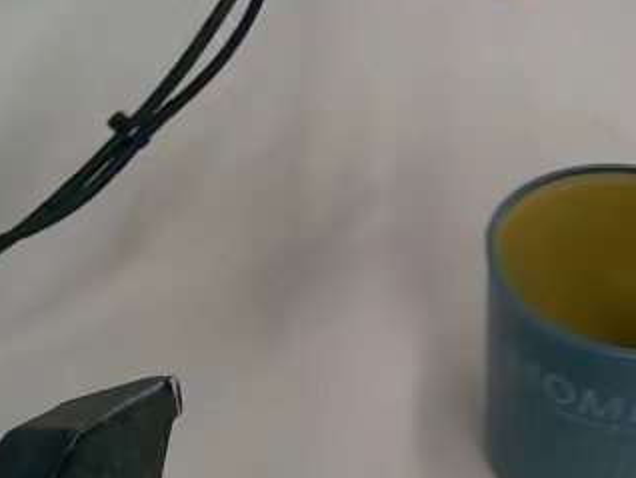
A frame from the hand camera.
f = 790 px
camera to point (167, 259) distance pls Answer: Around 37.3 centimeters.
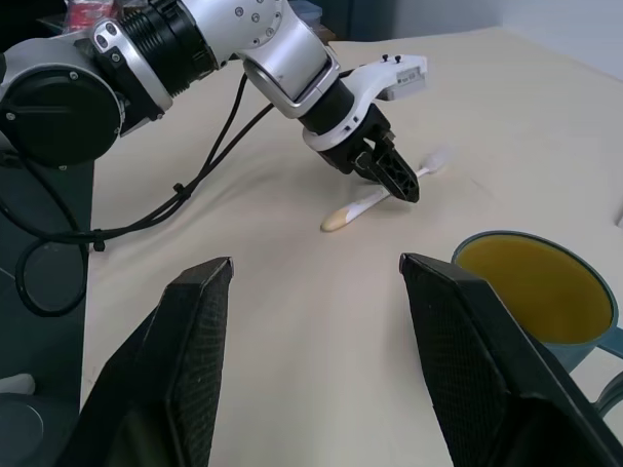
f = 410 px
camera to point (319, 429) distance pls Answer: Around 24.0 centimeters.
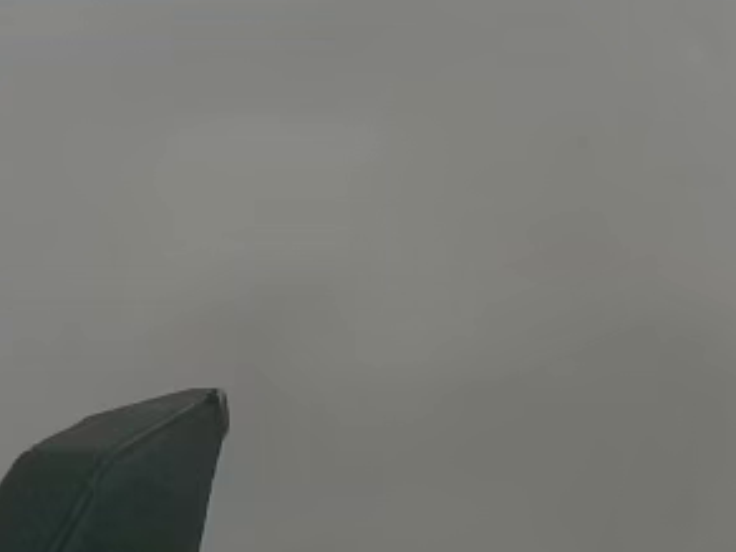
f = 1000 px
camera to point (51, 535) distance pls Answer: Around 6.7 centimeters.
